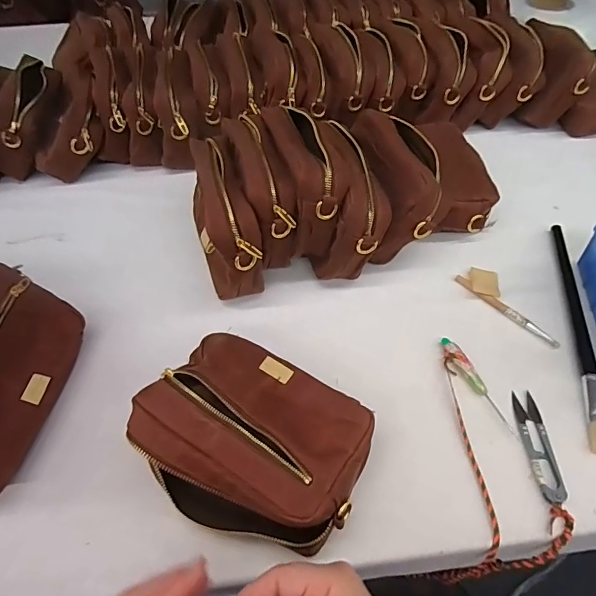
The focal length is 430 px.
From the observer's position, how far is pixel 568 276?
1.712ft

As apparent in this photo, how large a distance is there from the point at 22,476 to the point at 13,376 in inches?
3.67

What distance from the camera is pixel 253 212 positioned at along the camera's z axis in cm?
44.6

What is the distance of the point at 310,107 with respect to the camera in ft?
2.139

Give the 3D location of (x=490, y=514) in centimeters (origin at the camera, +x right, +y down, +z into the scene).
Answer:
(15.8, 17.9, 35.6)

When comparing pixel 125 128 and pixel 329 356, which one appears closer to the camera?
pixel 329 356

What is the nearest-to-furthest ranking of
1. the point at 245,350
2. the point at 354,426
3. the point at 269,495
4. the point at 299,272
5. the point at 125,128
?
the point at 269,495, the point at 354,426, the point at 245,350, the point at 299,272, the point at 125,128

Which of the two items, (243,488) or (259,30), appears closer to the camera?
(243,488)

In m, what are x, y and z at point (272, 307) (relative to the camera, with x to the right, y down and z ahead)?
(-0.030, 0.011, 0.509)

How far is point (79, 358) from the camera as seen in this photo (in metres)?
0.457

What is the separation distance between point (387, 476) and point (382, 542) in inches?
2.10

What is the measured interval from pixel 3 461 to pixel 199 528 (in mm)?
192

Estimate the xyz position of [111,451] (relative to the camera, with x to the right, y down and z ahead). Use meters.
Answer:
(-0.184, 0.151, 0.425)

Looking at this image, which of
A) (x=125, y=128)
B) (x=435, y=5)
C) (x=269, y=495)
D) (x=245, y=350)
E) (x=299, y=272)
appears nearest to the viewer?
(x=269, y=495)

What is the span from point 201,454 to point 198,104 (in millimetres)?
518

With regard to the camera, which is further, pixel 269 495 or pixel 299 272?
pixel 299 272

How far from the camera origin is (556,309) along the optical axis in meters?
0.493

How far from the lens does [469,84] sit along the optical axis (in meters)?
0.675

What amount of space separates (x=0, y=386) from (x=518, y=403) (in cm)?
47.4

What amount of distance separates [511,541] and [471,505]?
0.124ft

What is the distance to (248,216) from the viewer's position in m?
0.441

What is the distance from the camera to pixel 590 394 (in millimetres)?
418

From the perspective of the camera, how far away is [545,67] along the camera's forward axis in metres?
0.688
